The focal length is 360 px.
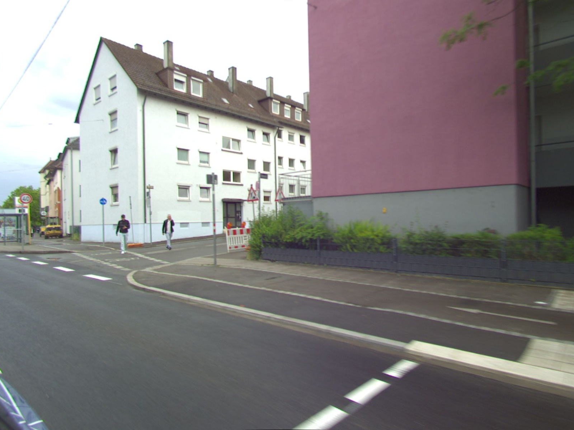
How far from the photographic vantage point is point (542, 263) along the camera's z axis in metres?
7.32

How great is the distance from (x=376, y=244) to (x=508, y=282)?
3.34 metres

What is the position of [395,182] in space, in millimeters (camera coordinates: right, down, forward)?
(3147, -915, 10366)

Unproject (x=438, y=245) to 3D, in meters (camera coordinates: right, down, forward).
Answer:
(3.84, 0.76, 9.02)

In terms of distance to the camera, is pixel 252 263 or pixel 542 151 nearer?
pixel 542 151

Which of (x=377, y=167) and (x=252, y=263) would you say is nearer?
(x=377, y=167)

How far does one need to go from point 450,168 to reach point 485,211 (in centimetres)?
138

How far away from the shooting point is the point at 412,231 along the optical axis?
9.45 meters

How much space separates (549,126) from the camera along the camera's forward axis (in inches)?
411

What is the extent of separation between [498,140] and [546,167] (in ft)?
6.64

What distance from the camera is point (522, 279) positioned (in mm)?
7504

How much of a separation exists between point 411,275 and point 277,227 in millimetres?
5157

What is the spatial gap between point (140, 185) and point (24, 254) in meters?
7.51

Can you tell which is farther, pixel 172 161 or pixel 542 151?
pixel 172 161

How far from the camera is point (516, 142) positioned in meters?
8.31

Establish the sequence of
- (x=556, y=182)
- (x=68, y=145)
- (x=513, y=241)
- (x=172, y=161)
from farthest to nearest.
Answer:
(x=68, y=145) → (x=172, y=161) → (x=556, y=182) → (x=513, y=241)

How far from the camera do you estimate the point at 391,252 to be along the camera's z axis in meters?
9.58

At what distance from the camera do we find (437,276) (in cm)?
852

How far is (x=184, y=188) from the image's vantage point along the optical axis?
26.8m

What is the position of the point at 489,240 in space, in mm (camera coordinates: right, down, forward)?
(4735, 586, 8307)

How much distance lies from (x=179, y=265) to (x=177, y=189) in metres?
14.5

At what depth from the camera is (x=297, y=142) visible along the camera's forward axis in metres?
37.7

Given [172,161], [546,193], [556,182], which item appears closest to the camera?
[556,182]
